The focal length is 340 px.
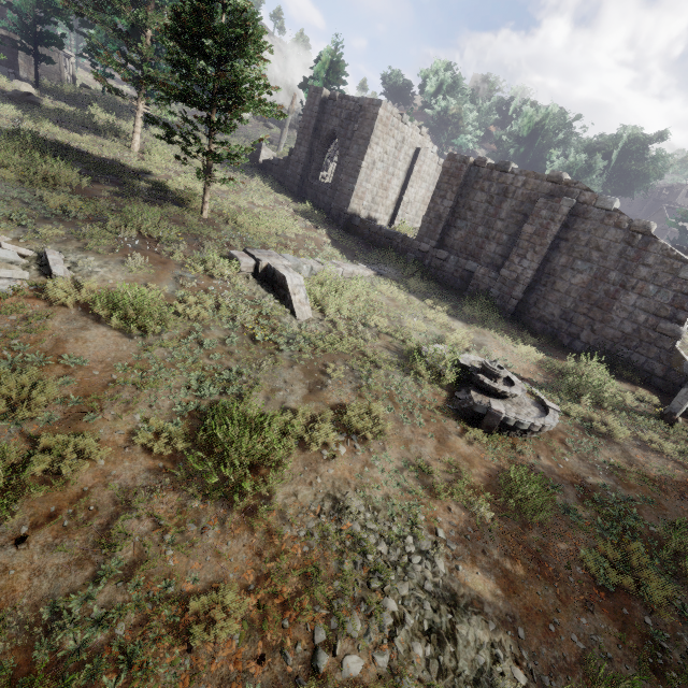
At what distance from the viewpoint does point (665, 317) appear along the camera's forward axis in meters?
12.1

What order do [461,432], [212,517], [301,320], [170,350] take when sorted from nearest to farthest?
[212,517], [170,350], [461,432], [301,320]

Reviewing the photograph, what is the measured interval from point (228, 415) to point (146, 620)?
3162 mm

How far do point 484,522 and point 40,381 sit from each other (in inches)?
322

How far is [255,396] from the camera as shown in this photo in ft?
24.2

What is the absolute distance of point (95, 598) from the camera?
4.04 meters

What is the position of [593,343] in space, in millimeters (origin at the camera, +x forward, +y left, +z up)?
(13641, -9911, 21)

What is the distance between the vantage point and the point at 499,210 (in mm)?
15656

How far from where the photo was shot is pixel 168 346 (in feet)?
24.8

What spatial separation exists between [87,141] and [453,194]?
19.0 meters

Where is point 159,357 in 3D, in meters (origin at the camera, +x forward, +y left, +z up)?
(7.23, 3.87, -0.28)

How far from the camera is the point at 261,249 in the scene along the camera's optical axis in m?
12.6

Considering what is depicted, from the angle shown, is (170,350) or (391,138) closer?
(170,350)

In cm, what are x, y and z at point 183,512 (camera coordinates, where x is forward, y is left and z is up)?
(512, 239, -251)

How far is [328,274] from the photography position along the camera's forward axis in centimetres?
1399

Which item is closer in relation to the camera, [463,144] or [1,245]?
[1,245]

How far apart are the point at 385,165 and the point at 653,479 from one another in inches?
789

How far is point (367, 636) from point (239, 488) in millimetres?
2736

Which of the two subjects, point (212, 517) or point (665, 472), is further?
point (665, 472)

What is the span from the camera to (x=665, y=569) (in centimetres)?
624

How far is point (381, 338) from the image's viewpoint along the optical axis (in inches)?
442

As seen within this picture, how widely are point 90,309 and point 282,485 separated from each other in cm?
571

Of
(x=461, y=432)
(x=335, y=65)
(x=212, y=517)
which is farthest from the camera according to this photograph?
(x=335, y=65)
